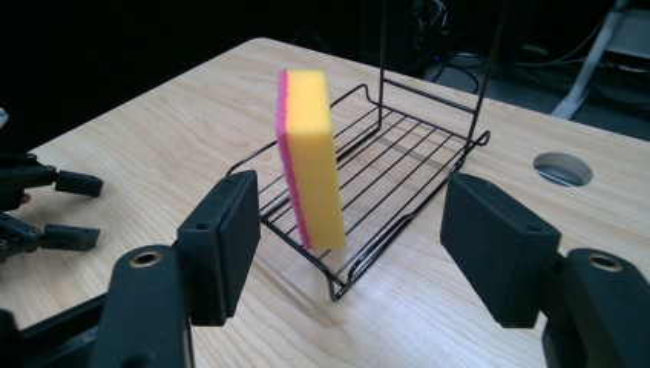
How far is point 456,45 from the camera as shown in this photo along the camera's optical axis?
1784 millimetres

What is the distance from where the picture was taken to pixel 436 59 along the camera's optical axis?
5.733 ft

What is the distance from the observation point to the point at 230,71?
0.553 metres

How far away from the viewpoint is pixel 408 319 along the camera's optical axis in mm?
237

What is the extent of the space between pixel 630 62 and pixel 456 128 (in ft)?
5.753

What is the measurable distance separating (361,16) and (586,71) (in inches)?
37.16

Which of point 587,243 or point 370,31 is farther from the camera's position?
point 370,31

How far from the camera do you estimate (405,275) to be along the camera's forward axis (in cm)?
26.2

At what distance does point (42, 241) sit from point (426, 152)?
36.9cm

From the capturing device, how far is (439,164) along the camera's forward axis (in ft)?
1.135

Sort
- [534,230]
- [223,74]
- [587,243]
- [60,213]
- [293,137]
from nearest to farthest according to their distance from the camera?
1. [534,230]
2. [293,137]
3. [587,243]
4. [60,213]
5. [223,74]

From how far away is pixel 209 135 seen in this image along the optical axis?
42.8 cm

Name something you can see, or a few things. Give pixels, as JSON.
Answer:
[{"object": "small black wire rack", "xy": [399, 161]}]

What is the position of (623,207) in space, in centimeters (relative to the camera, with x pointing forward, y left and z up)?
(28.4, -25.6, -2.1)

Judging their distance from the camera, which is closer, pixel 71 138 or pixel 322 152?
pixel 322 152

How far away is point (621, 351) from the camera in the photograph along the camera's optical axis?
0.046 metres

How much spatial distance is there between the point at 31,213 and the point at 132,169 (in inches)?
4.27

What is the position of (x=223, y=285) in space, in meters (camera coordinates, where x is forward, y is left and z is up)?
(0.074, 0.022, -0.023)
